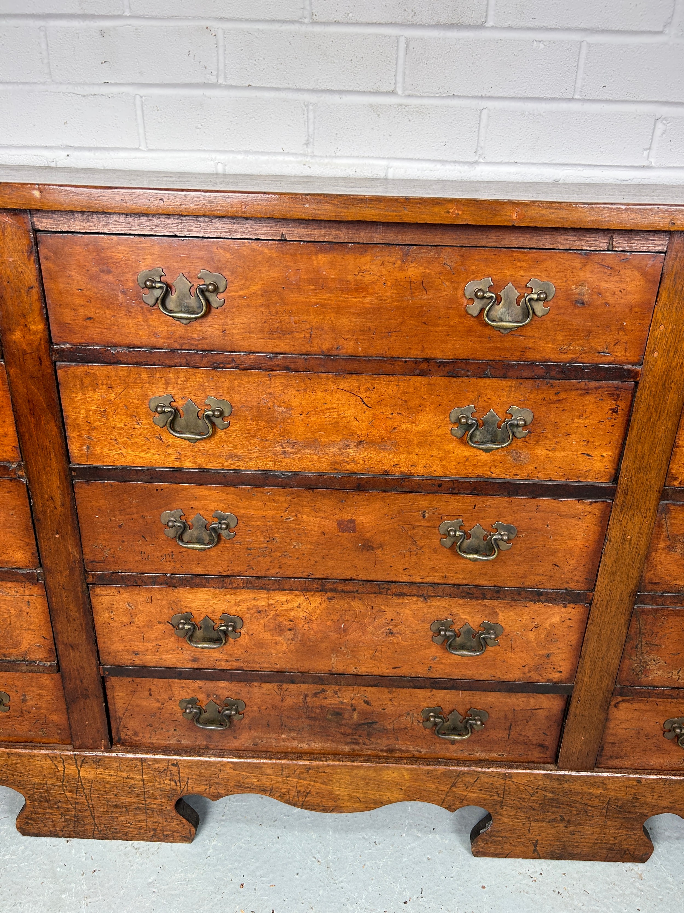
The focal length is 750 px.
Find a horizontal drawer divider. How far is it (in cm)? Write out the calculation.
Position in the image: (348, 366)
Opposite edges: (52, 352), (640, 371)
Size in pixels = √((640 − 52)² + (371 − 352)²) = 588 px
True size ≈ 66.8 cm
Distance = focal length × true size ÷ size in pixels = 750 × 66.8 ÷ 588 = 85.2 cm
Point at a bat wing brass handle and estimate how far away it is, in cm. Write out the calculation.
Position in the image: (198, 529)
Opposite edges: (165, 529), (233, 529)
Size in pixels = 233 − 165 = 68 px
True size ≈ 8.4 cm
Distance = focal length × true size ÷ size in pixels = 750 × 8.4 ÷ 68 = 92.6 cm
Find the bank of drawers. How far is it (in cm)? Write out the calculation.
Position in the image: (326, 522)
Opposite edges: (71, 458), (605, 518)
Size in pixels = √((605 − 71)² + (518 − 458)²) = 537 px
True size ≈ 65.3 cm
Distance = focal length × true size ÷ size in pixels = 750 × 65.3 ÷ 537 = 91.2 cm
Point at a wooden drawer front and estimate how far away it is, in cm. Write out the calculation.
Position in the image: (350, 298)
Opposite edges: (45, 285), (651, 308)
Size in pixels = √((651 − 45)² + (308 − 285)²) = 606 px
True size ≈ 66.8 cm
Distance = focal length × true size ÷ size in pixels = 750 × 66.8 ÷ 606 = 82.7 cm
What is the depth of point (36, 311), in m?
0.83
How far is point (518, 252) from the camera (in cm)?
80.5
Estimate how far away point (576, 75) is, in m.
1.14
